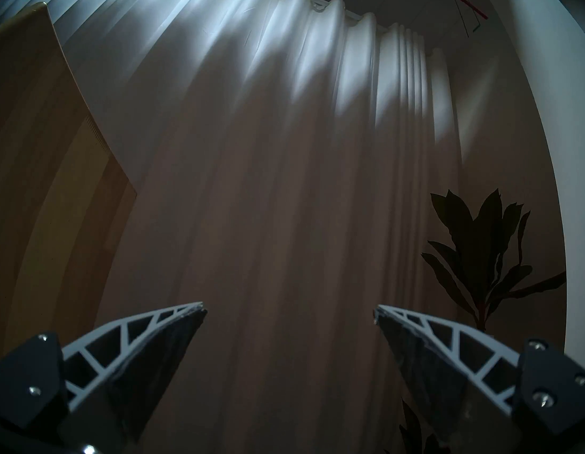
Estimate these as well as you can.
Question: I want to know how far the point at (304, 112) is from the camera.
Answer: 111 cm.

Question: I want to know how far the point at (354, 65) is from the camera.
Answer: 131 cm.

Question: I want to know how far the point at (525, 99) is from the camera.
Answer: 108 cm.

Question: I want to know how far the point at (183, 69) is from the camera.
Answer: 105 cm.

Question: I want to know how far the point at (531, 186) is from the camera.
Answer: 98 cm.

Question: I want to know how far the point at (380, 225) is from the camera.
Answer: 105 cm.

